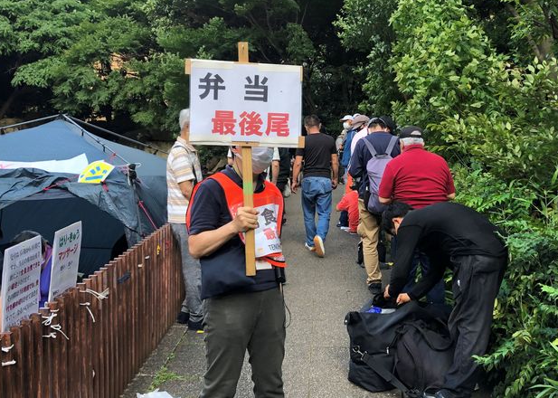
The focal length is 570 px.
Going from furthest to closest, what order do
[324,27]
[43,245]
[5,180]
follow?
[324,27], [5,180], [43,245]

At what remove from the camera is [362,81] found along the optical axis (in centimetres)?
1618

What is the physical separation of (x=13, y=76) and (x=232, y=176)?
80.0ft

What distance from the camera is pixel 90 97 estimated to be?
20295 mm

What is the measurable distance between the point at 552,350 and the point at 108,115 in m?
21.0

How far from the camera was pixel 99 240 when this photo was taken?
28.7 ft

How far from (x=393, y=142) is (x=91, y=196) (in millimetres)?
3317

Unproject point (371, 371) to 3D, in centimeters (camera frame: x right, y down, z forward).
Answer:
(67, 125, 409)

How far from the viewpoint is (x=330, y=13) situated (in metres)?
16.4

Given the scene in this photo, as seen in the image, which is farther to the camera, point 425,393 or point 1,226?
point 1,226

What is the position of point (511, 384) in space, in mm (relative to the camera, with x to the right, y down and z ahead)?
(1412, 1129, 3421)

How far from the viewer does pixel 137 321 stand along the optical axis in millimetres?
4501

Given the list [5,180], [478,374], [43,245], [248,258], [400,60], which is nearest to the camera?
[248,258]

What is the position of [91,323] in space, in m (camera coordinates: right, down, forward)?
(-1.18, 0.78, 3.57)

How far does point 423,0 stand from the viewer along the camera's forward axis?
24.2 ft

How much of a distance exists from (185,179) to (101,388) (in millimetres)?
1976

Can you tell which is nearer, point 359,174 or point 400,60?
point 359,174

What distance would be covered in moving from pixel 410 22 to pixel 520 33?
1.75 m

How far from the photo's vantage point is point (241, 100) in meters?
2.93

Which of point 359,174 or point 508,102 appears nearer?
point 508,102

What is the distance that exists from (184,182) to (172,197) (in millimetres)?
325

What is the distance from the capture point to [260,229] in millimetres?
2947

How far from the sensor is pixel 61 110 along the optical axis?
21.0 metres
